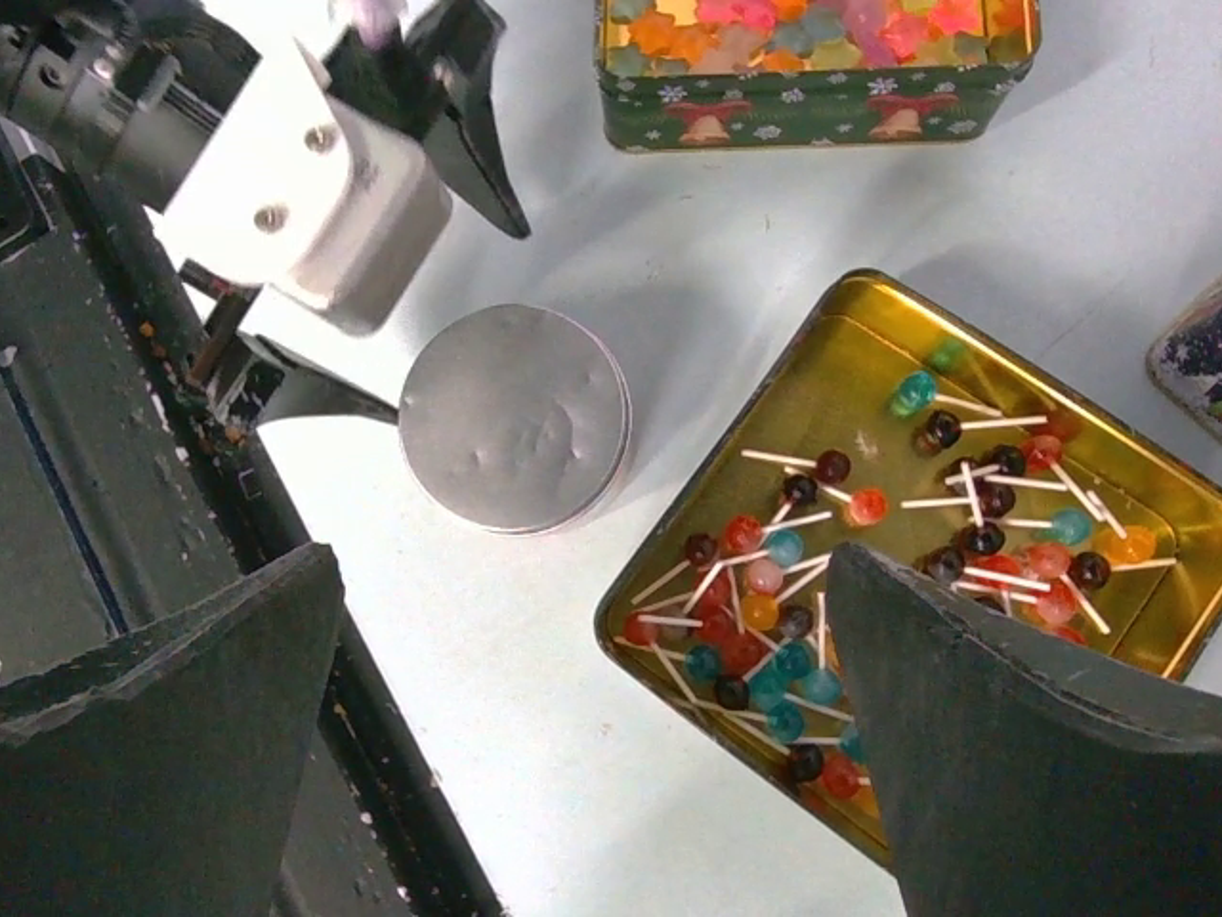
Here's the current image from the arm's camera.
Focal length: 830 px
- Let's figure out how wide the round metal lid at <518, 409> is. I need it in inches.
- 3.3 inches
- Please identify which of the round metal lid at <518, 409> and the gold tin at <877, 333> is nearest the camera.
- the round metal lid
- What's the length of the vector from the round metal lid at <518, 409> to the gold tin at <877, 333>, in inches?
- 6.2 inches
